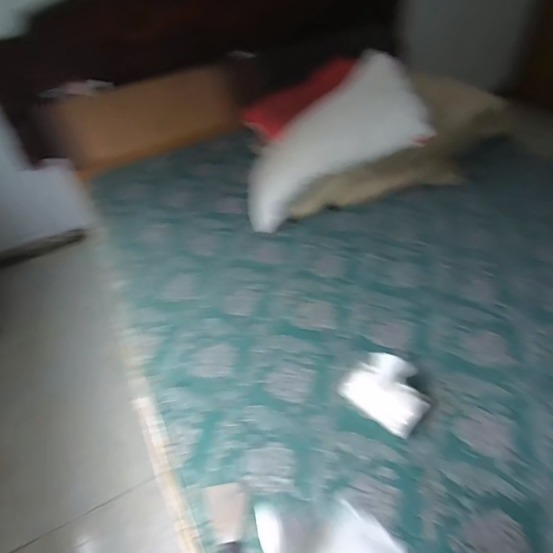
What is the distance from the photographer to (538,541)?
739 mm

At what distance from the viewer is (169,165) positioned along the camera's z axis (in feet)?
5.682

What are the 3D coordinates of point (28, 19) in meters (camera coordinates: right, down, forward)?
(-0.916, -0.950, 1.501)

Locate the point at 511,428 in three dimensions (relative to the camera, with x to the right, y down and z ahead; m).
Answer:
(0.504, 0.327, 0.872)

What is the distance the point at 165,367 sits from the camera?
3.452 feet

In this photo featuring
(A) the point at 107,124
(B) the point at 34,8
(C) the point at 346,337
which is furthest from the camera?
(A) the point at 107,124

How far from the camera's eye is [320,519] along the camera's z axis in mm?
794

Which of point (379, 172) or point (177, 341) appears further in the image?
point (379, 172)

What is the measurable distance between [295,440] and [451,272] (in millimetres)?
684

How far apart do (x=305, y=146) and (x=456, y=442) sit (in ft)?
3.064

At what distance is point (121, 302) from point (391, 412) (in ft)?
2.709

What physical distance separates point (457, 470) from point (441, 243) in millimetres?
703

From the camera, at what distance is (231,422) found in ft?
3.038

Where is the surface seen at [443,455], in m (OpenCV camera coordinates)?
(0.347, 0.373, 0.844)

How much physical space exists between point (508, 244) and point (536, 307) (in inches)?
9.86

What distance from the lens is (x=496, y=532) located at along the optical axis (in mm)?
747

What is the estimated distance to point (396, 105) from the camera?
3.972ft

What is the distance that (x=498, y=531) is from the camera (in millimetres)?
749

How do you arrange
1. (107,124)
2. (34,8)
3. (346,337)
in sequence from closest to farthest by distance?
(346,337), (34,8), (107,124)

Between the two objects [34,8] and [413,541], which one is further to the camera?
[34,8]

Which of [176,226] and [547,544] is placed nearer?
[547,544]

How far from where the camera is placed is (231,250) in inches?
53.63

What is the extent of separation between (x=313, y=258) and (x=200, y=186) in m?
0.593
